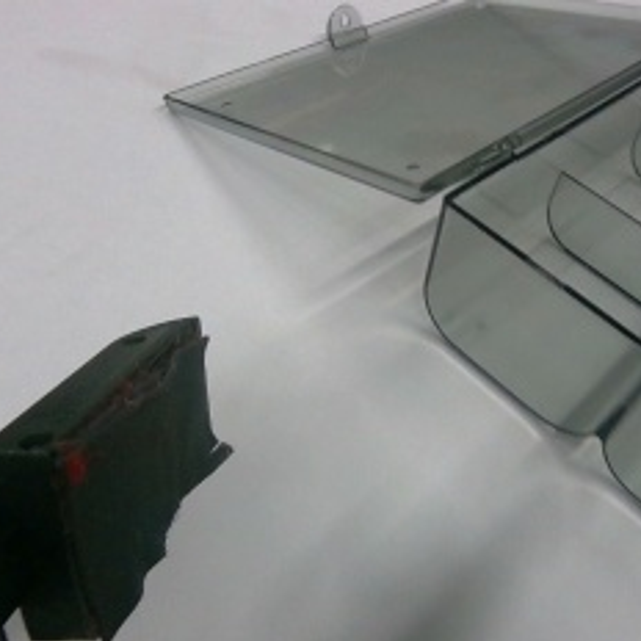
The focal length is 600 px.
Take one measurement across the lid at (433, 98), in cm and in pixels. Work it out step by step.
True size: about 15.0 cm
Edge pixels: (181, 112), (623, 89)
Size in pixels = sqrt((623 - 181)^2 + (112 - 89)^2) = 443 px
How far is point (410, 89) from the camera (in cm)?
24.7
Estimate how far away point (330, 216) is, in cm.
19.3
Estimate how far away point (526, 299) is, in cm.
14.0
